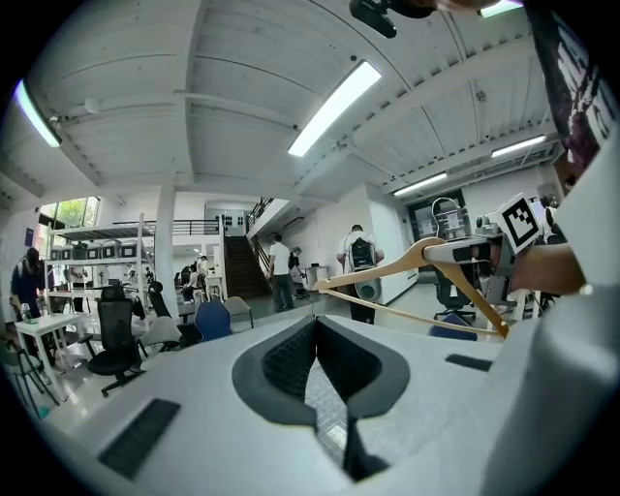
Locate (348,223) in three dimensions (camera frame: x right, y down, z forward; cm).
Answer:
(86.5, -53.8, 342.1)

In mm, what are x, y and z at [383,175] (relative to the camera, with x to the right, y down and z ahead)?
(1549, -1529, 2839)

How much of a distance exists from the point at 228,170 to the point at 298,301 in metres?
2.986

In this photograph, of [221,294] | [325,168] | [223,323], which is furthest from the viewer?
[221,294]

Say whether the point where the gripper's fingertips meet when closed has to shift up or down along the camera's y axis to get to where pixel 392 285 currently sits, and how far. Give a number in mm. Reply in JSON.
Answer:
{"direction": "down", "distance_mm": 862}

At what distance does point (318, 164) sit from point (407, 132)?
1491 mm

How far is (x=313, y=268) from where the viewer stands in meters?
3.929

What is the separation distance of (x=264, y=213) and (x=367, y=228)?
10.331 feet

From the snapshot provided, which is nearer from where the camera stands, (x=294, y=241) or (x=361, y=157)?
(x=361, y=157)

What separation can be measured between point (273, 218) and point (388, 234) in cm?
313.3

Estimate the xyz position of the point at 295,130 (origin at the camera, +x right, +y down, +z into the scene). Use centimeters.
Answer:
(-20.2, -144.6, 154.8)

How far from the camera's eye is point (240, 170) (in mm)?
2172

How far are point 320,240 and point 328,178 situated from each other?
1.848 meters

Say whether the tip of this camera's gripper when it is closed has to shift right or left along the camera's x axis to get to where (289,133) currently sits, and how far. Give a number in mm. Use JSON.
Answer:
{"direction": "left", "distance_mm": 301}

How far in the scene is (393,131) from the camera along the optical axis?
1.602 m

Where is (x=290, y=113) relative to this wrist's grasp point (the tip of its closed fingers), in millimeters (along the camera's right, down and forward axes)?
(-252, -1527, 1186)

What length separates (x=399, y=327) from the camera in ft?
6.210

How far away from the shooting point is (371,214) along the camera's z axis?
2957 millimetres

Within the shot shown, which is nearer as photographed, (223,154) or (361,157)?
(223,154)

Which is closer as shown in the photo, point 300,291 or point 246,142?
point 246,142

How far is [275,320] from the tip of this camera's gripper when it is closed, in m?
2.766

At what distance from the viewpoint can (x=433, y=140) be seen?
1.659 meters

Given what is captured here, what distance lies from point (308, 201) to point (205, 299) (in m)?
4.068

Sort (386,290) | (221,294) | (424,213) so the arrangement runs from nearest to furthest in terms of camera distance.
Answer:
(386,290), (221,294), (424,213)

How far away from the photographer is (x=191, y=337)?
132.1 centimetres

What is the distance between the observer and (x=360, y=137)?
5.220 ft

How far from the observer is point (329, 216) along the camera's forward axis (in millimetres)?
3914
